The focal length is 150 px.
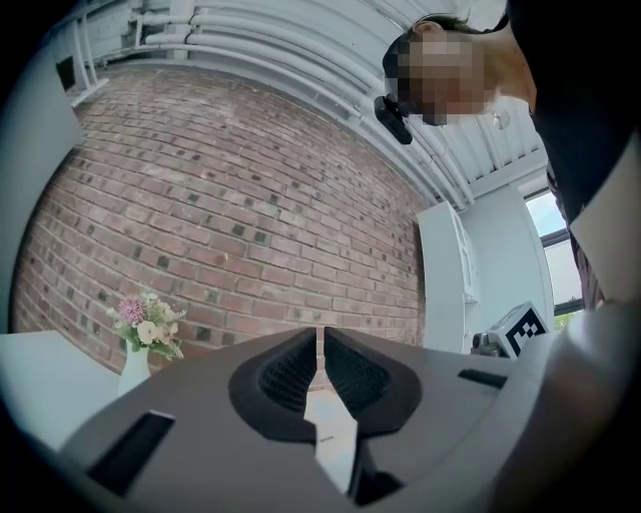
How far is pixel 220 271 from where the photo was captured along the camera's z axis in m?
0.440

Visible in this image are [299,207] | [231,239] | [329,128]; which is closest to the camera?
[231,239]

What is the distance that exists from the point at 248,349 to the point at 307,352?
3.8cm

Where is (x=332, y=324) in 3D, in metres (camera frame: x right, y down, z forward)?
(0.050, 0.284, 0.590)

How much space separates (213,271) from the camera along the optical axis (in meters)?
0.429

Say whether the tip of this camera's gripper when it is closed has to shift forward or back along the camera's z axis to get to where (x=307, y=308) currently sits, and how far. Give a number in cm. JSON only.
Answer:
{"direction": "forward", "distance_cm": 44.9}

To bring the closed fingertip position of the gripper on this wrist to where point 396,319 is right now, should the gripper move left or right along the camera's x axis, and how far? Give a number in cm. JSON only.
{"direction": "right", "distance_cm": 44.5}

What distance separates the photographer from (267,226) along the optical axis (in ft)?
1.827

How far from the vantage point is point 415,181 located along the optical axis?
158.6 centimetres

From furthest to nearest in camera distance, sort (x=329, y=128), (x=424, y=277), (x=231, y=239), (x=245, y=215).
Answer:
(x=424, y=277) > (x=329, y=128) > (x=245, y=215) > (x=231, y=239)

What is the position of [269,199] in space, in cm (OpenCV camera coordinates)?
(-20.5, -22.9, 58.7)

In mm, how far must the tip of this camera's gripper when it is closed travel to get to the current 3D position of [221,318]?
456

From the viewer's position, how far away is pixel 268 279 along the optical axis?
1.681 feet

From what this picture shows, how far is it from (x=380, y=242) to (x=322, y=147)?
2.322ft

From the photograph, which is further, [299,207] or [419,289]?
[419,289]

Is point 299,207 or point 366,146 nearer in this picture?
point 299,207

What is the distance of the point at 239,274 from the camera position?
0.468 m

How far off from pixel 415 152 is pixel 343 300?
1.588m

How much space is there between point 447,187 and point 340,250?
181.1cm

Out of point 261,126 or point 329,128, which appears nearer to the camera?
point 261,126

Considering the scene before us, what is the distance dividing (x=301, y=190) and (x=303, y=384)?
2.359 ft

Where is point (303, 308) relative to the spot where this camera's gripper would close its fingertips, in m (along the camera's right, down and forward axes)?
(-0.068, 0.146, 0.440)

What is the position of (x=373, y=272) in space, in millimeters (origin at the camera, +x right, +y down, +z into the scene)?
(287, 90, 787)

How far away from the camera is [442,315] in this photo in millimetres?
767

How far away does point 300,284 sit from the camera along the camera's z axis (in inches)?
22.39

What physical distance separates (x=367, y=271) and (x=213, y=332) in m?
0.706

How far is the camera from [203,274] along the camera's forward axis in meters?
0.410
